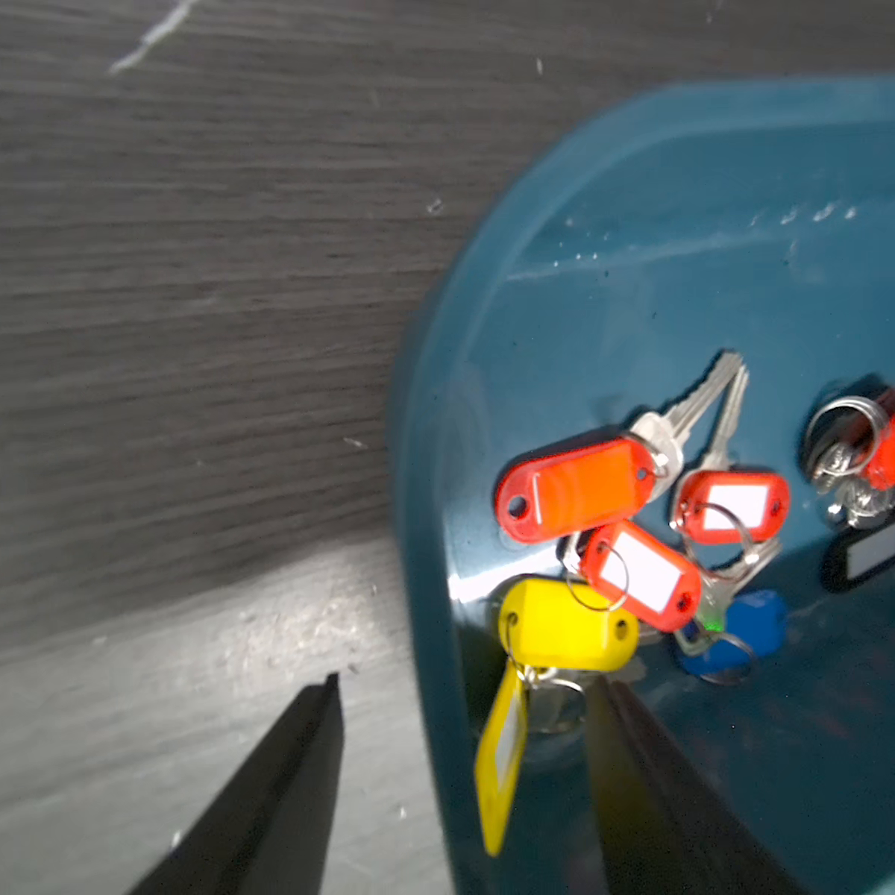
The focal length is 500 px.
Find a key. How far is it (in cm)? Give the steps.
Location: (641, 534)
Edges: (621, 606), (662, 543)
Size in pixels = √((662 − 621)² + (606 − 543)²) = 75 px
Actual size ≈ 2.1 cm
Depth = focal length × actual size ÷ size in pixels = 500 × 2.1 ÷ 75 = 14.0 cm
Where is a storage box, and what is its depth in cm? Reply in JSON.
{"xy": [734, 232], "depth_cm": 14.5}
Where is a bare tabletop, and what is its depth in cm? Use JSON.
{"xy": [37, 347], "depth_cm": 9.6}
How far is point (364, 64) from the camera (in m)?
0.11
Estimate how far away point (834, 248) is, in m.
0.16
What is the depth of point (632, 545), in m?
0.14
